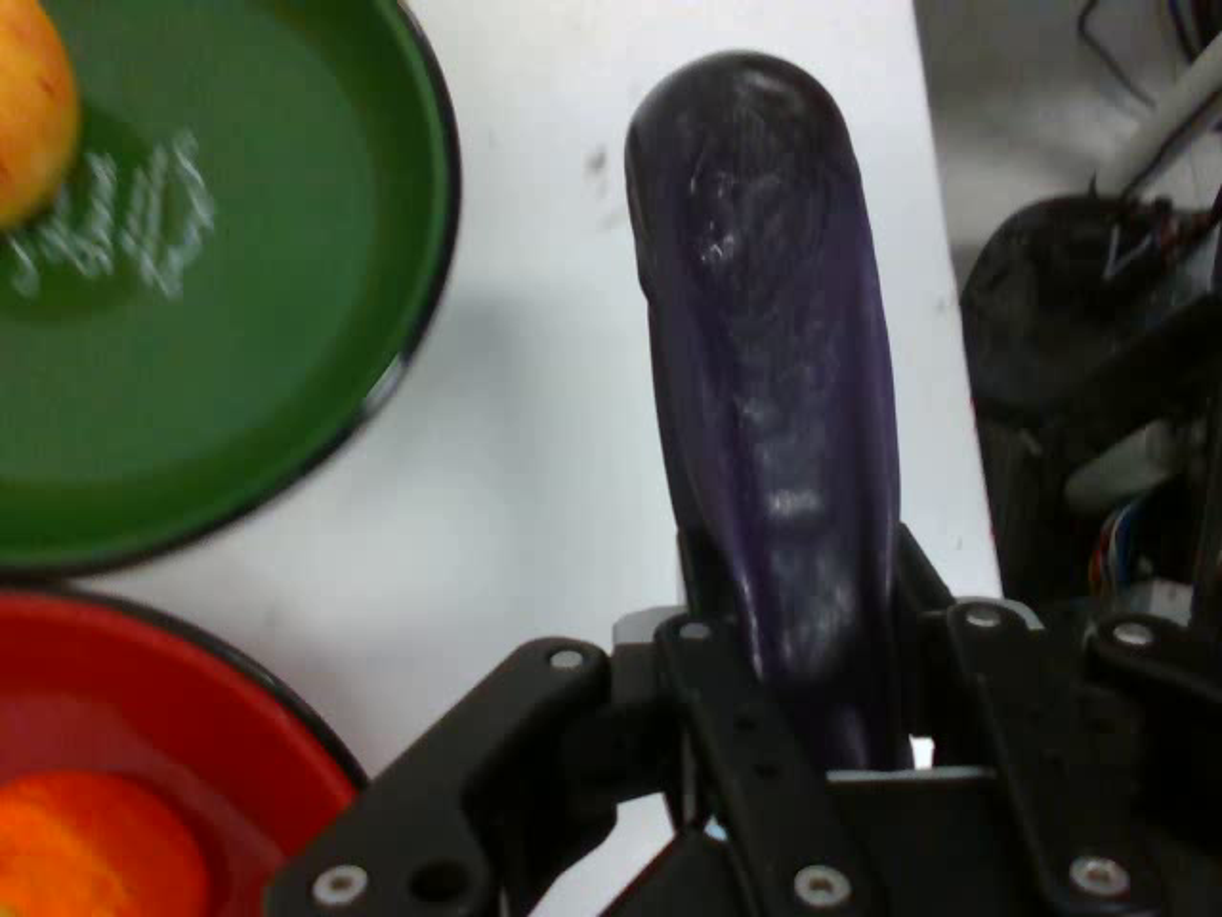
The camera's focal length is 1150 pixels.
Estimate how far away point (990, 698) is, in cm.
12.3
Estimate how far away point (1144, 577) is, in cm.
70.7
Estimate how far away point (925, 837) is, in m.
0.11
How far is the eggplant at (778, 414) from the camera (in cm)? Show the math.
Actual size ~ 3.7 cm
Endpoints: (659, 431), (894, 399)
Size in the image = sqrt((894 - 659)**2 + (431 - 399)**2) = 237 px
Depth = focal length * actual size / size in the image = 1150 * 3.7 / 237 = 18.0 cm
